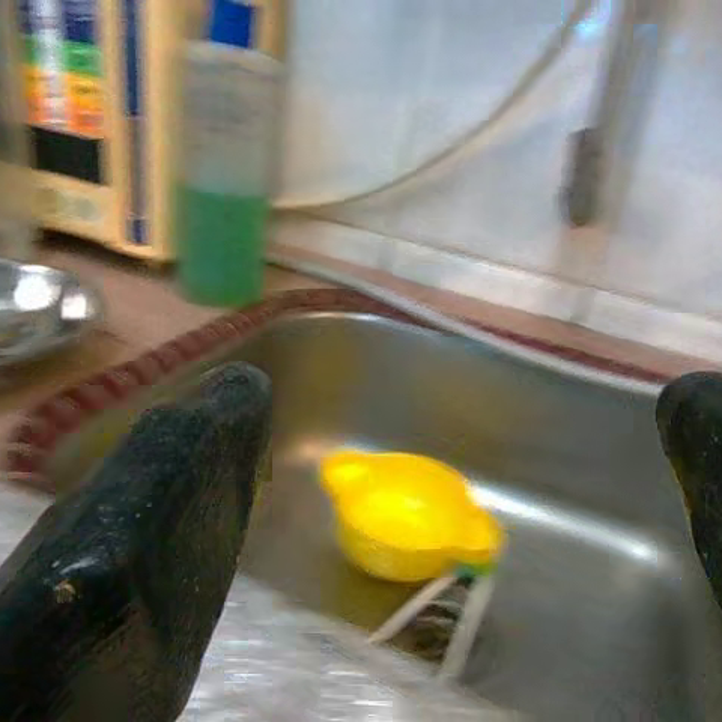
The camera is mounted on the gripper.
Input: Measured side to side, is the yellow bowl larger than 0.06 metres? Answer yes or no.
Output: yes
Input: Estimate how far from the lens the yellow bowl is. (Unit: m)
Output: approx. 0.44 metres
